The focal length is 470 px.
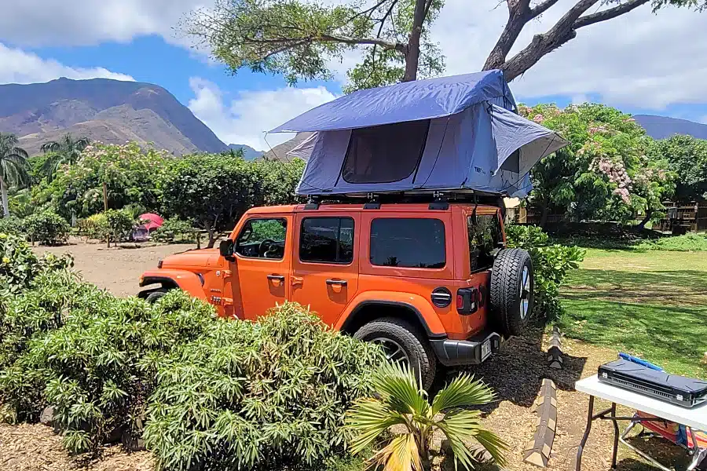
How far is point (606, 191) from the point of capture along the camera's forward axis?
19438 mm

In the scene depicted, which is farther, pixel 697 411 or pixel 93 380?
pixel 93 380

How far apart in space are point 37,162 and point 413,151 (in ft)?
273

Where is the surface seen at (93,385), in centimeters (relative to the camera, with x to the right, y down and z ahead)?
(-202, 117, 369)

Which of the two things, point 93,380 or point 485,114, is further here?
point 485,114

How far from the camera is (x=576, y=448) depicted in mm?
3793

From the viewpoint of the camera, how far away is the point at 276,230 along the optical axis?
532 centimetres

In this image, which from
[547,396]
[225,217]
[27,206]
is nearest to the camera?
[547,396]

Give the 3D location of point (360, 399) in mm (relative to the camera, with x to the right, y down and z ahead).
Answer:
(51, 1118, 3236)

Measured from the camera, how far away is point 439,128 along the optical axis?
5066 mm

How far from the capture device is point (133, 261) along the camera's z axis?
15758 mm

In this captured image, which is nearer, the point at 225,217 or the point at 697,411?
the point at 697,411

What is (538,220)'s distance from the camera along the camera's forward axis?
24203 millimetres

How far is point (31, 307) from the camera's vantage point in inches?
177

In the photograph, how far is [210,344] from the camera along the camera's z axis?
361 cm

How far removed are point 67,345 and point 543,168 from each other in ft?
67.1

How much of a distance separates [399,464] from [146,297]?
4.51 m

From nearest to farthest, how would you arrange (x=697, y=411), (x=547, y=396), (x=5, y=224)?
(x=697, y=411) → (x=547, y=396) → (x=5, y=224)

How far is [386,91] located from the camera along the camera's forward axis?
5.84m

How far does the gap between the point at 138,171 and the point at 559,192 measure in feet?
88.2

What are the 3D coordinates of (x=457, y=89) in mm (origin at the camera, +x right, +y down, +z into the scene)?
(1097, -1544, 4996)

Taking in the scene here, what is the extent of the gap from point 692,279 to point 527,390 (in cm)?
970

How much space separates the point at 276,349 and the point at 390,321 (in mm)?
1425
